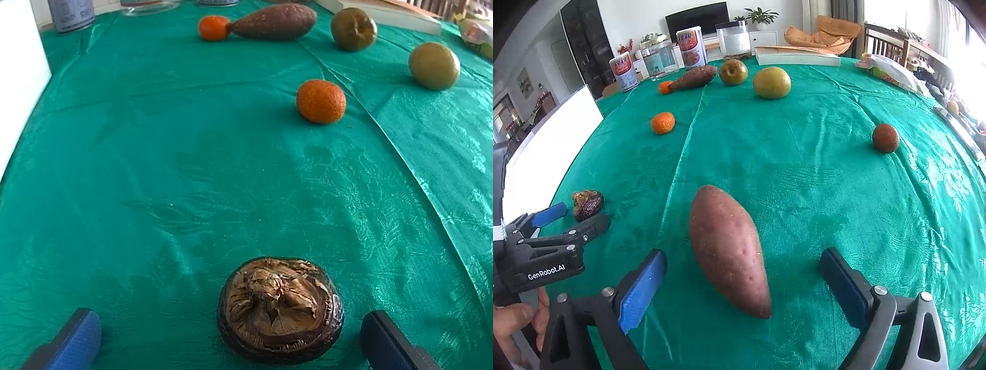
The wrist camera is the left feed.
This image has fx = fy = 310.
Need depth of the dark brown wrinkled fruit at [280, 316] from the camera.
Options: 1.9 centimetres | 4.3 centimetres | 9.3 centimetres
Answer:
9.3 centimetres
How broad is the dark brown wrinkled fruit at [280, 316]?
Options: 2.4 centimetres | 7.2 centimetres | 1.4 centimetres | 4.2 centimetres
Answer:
4.2 centimetres
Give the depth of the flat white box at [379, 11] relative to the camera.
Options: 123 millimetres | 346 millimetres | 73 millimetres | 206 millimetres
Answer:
346 millimetres
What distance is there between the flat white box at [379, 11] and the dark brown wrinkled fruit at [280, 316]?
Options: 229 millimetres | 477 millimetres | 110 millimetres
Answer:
477 millimetres
